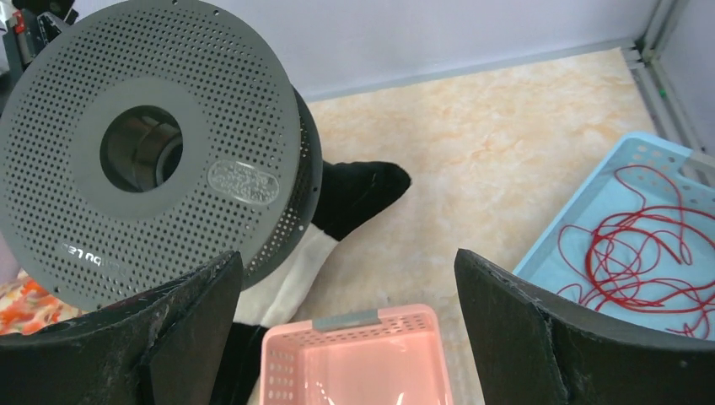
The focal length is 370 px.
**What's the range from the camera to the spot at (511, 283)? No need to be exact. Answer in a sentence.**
The spot at (511, 283) sits about 10 centimetres away.

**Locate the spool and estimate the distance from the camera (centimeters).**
(153, 152), 25 centimetres

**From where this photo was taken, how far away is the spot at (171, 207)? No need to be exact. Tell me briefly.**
About 21 centimetres from the camera.

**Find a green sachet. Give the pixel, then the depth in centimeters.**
I can't spot any green sachet.

